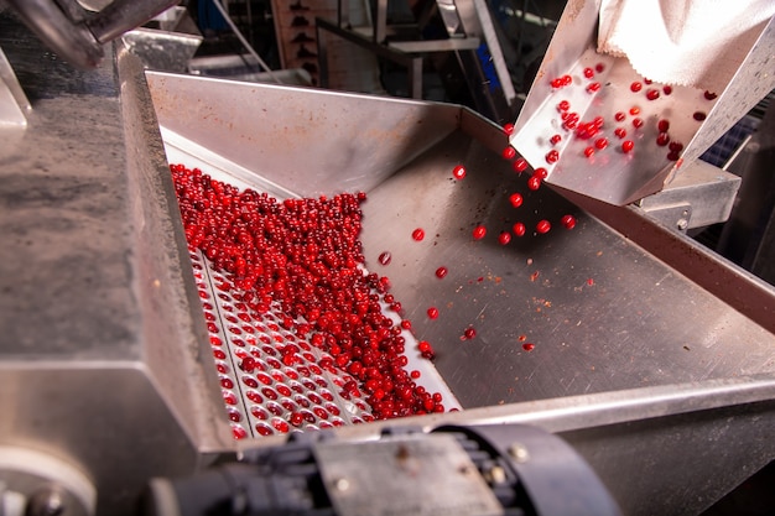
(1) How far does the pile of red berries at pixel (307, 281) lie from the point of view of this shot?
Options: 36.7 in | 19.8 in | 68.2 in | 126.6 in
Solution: 36.7 in
